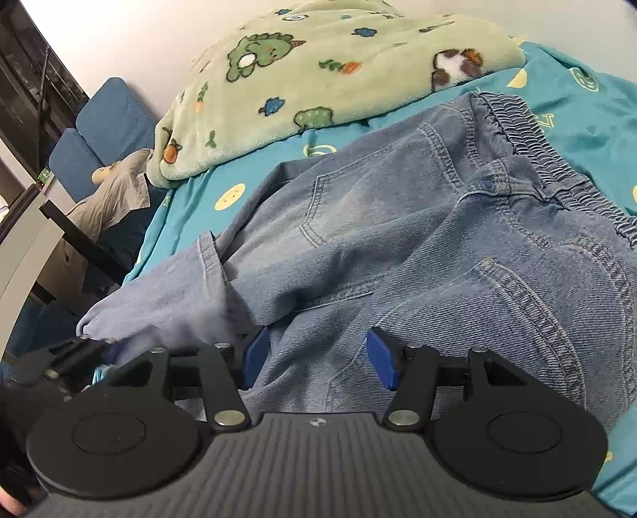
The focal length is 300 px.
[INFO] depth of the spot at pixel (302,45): 0.518 metres
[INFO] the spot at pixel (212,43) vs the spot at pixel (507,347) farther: The spot at pixel (212,43)
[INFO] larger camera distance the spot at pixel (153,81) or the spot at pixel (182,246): The spot at pixel (153,81)
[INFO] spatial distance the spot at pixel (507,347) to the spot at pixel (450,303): 0.039 metres
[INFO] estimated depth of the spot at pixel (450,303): 0.135 metres
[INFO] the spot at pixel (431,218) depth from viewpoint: 0.186 metres
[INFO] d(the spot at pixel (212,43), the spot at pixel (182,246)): 0.937 metres
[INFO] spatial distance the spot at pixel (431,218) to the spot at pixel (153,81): 1.301 metres
